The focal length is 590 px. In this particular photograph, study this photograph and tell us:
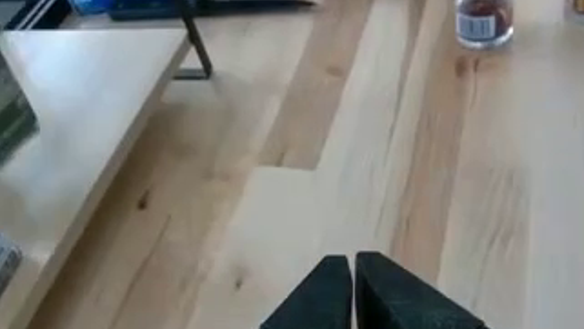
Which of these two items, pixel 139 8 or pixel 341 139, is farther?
pixel 139 8

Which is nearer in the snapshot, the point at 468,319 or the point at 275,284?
the point at 468,319

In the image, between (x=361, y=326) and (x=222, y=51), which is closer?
(x=361, y=326)

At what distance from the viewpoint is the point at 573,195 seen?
0.327 meters

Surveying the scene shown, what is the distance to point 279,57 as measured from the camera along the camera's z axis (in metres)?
0.474

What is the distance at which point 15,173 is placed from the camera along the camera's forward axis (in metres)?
0.383

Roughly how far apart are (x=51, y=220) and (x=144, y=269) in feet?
0.204

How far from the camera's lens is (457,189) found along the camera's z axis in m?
0.348

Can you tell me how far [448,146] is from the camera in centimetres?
37.2

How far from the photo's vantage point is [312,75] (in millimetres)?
449

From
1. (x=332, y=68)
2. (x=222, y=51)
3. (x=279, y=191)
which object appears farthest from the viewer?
(x=222, y=51)

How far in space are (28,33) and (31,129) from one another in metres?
0.197

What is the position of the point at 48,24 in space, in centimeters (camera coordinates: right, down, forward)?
(-23.8, -13.7, 57.7)

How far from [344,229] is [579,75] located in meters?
0.188

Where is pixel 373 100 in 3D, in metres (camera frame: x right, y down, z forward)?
(0.057, -0.044, 0.415)

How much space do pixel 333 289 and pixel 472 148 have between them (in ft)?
0.984

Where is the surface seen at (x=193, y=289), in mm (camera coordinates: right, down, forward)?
(-58, 74, 345)

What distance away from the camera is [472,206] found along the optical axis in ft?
1.110

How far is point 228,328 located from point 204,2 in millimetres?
332

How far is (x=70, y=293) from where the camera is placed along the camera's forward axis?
1.193ft

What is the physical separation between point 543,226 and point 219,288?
0.184 metres

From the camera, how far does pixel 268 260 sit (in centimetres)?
34.6

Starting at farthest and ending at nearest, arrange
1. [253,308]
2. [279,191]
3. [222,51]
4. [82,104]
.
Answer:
[222,51] > [82,104] > [279,191] > [253,308]
